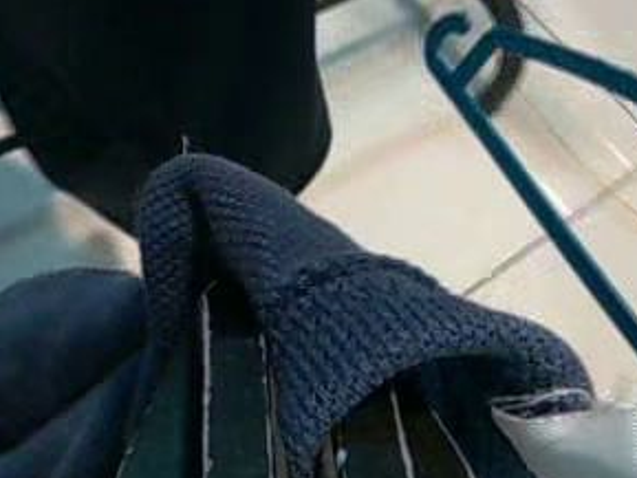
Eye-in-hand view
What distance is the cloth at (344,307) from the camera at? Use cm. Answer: 7.9 cm.
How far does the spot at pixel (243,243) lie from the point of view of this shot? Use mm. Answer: 90 mm.
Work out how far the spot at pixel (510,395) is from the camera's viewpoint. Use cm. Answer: 8.5 cm.
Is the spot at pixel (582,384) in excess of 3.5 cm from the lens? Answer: Yes.
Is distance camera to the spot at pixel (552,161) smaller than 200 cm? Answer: Yes.
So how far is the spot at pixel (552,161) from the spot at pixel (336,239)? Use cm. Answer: 96.8 cm.
